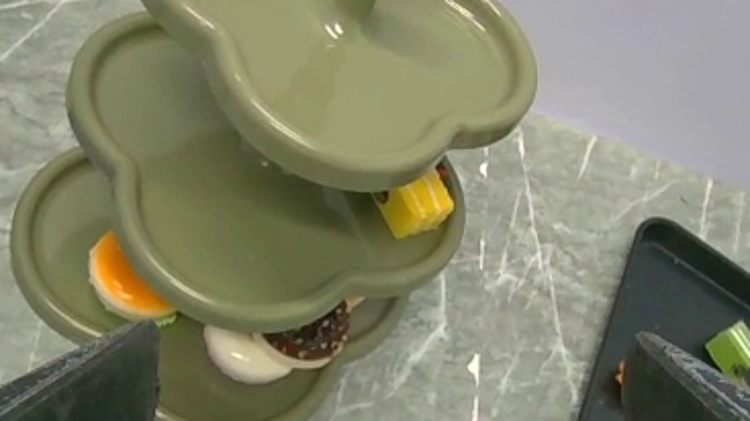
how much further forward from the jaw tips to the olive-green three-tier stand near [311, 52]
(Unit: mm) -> 225 mm.
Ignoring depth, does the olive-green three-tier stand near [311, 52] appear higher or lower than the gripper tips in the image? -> Higher.
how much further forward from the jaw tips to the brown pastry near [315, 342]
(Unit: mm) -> 201 mm.
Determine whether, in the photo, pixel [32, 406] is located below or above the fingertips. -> Below.
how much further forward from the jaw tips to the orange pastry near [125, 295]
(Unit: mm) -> 217 mm.
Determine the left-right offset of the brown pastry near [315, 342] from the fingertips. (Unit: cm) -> Left 6.4 cm.
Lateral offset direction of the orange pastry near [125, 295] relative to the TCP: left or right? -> Left.
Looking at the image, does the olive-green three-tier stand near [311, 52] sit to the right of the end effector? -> Nope.
